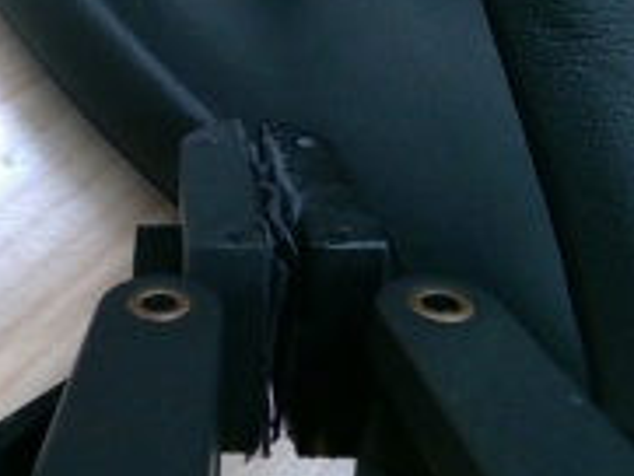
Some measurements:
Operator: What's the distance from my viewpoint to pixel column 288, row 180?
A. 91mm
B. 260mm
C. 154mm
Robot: A
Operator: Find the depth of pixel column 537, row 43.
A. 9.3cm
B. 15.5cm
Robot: A
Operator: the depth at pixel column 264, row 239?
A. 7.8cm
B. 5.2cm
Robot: A
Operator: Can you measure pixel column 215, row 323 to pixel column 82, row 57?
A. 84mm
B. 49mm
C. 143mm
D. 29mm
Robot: B
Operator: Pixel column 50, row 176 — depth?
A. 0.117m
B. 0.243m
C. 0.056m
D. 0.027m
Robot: A
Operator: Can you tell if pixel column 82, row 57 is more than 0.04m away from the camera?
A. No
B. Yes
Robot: B
